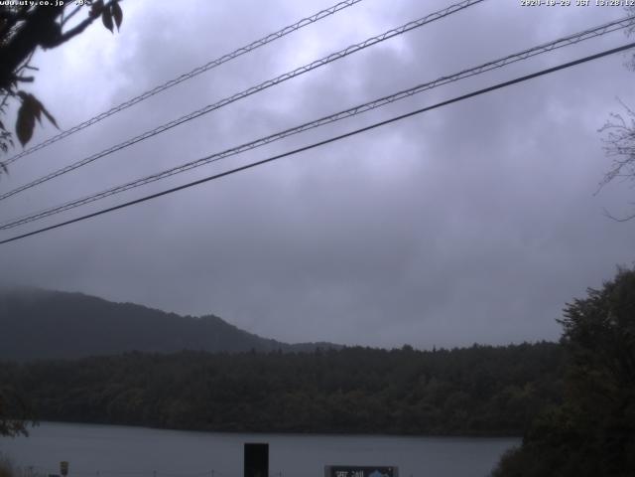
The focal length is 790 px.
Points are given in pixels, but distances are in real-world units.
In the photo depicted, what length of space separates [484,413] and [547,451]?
73.0 ft

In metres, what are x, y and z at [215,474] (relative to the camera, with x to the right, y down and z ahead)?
(-4.76, 11.03, 36.75)

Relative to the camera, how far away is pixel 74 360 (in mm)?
47875

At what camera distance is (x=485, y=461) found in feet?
125

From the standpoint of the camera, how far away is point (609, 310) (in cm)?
2355

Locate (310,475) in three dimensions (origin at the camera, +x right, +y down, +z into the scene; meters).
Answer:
(-0.33, 10.54, 35.00)

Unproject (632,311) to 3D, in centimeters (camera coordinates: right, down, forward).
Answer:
(893, 207, 2227)

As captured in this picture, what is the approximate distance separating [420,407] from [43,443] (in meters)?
23.8

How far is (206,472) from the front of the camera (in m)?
37.1

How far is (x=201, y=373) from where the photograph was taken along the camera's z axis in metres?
59.9

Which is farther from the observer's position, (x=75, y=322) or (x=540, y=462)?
(x=75, y=322)

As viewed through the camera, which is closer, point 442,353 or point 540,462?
point 540,462

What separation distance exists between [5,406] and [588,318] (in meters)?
16.8

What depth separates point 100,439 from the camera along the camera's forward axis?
47.0 meters

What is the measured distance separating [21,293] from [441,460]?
81.0 ft

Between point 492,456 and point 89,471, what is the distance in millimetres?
19804

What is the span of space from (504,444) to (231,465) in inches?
601

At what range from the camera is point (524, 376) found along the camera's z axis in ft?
151

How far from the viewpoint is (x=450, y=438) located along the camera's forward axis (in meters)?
48.4

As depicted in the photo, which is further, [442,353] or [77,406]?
[442,353]

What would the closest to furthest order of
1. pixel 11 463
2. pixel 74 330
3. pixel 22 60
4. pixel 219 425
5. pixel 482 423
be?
pixel 22 60 < pixel 11 463 < pixel 482 423 < pixel 219 425 < pixel 74 330

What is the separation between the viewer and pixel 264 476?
19.3m

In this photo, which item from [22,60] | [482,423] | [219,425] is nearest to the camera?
[22,60]
